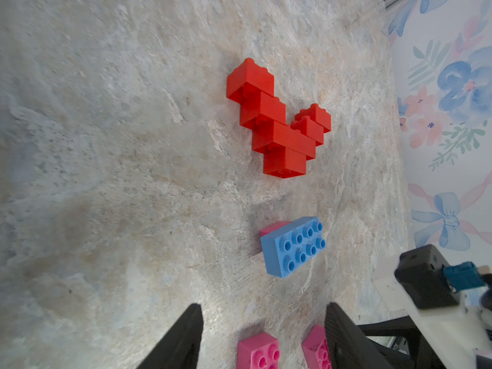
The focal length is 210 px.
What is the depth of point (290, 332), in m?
0.218
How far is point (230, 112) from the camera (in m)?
0.192
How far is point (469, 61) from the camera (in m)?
0.493
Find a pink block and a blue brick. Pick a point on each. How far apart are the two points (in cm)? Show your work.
Pink block: at (257, 349), depth ≈ 17.1 cm
Blue brick: at (289, 246), depth ≈ 17.3 cm
Gap in the image plane ≈ 8.2 cm
Depth gap = 17.3 - 17.1 = 0.2 cm
Total distance = sqrt(gap in the image plane^2 + depth gap^2) = sqrt(8.2^2 + 0.2^2) = 8.2 cm
